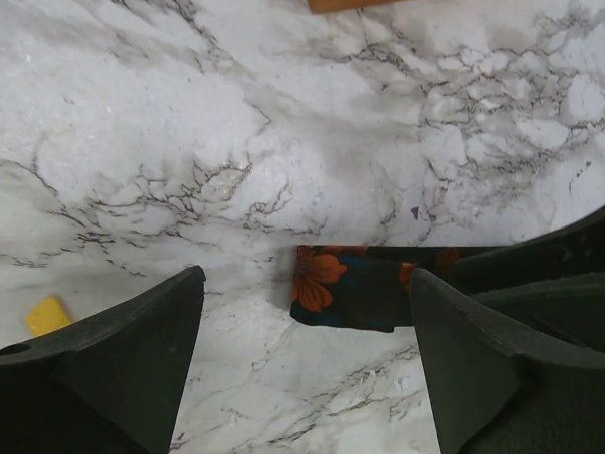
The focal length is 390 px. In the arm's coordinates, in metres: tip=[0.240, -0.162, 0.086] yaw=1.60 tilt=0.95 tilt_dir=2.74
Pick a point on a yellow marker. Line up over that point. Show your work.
Yellow marker: at (47, 317)
Spot straight below the gripper: (243, 258)
Error right in the image ≈ -0.089 m
Error up in the image ≈ -0.019 m
Image right, in the arm's axes = (cos(yaw), sin(yaw)) = (cos(1.60), sin(1.60)) = (-0.029, 1.000)
Image up, in the arm's axes = (-sin(yaw), cos(yaw)) = (-1.000, -0.029)
Move = error right · image right + error up · image up = -0.089 · (-0.029, 1.000) + (-0.019) · (-1.000, -0.029) = (0.022, -0.088) m
Goal = tip + move = (0.240, -0.162) + (0.022, -0.088) = (0.262, -0.250) m
Length of the move = √(0.022² + (-0.088)²) = 0.091 m
Already lined up (within 0.02 m)? 0.091 ≥ 0.02, so no
